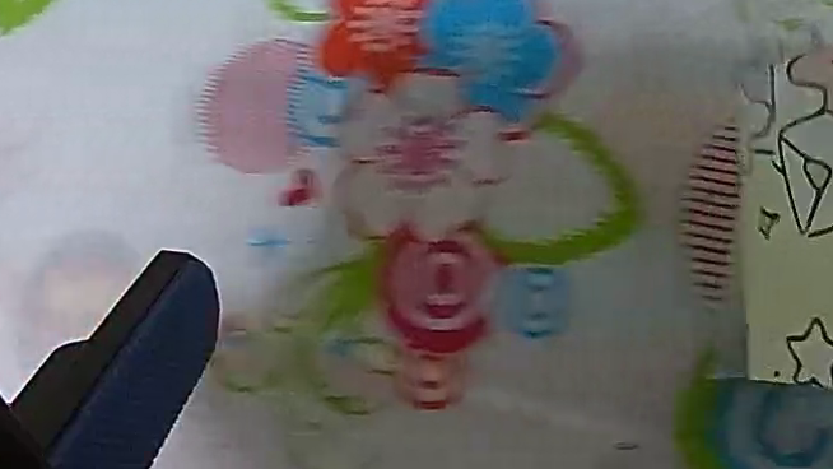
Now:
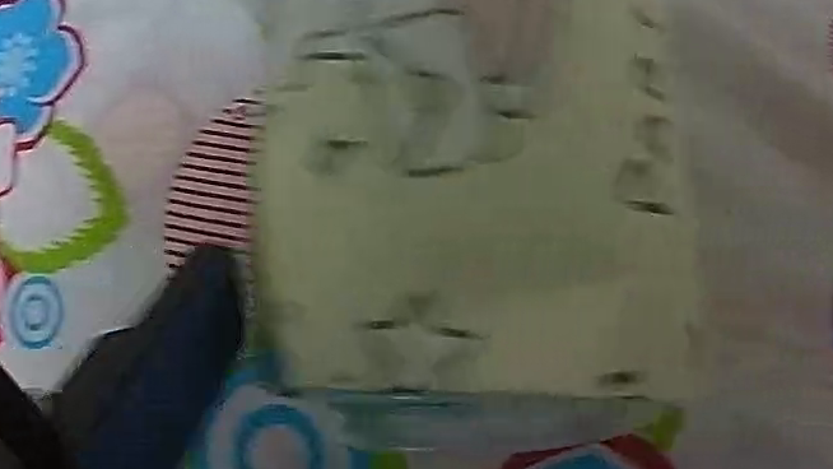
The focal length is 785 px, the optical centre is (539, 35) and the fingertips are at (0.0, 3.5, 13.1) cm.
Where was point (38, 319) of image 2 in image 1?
[541, 309]
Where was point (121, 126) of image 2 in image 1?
[629, 127]
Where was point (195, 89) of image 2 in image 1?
[705, 99]
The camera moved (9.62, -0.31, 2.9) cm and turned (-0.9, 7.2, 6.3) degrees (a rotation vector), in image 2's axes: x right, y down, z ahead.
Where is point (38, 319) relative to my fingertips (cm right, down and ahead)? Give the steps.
Match in image 1: (541, 309)
Lens distortion: too large to triangulate
Depth by eye ≈ 13.8 cm
Right of the camera ≈ -11.0 cm
Down from the camera ≈ 6.2 cm
Offset = (right, down, depth) − fingertips = (-11.0, 6.2, 13.8) − (0.0, 3.5, 13.1) = (-11.0, 2.7, 0.7) cm
Between the fingers? no
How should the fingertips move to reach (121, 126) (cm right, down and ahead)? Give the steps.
Match in image 1: (629, 127)
Lens distortion: too large to triangulate
Depth by eye ≈ 16.1 cm
Right of the camera ≈ -9.6 cm
Down from the camera ≈ 2.1 cm
Offset = (right, down, depth) − fingertips = (-9.6, 2.1, 16.1) − (0.0, 3.5, 13.1) = (-9.6, -1.4, 3.0) cm
Between the fingers? no
